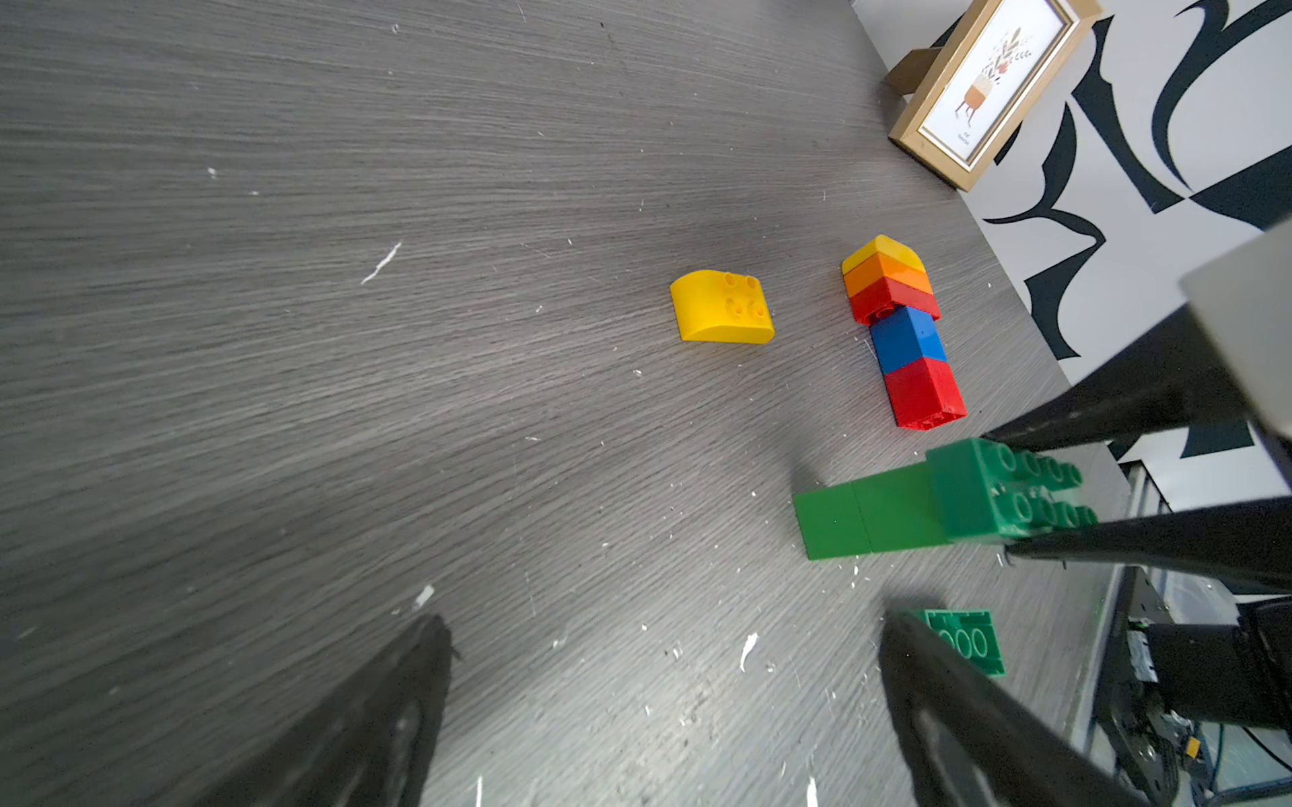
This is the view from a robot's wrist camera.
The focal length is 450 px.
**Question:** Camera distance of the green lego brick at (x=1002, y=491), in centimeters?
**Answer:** about 15.5 cm

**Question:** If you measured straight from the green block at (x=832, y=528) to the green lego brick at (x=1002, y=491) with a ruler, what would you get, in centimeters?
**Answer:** about 7.8 cm

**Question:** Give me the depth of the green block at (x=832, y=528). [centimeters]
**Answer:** about 21.9 cm

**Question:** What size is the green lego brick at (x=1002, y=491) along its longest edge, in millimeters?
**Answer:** about 56 mm

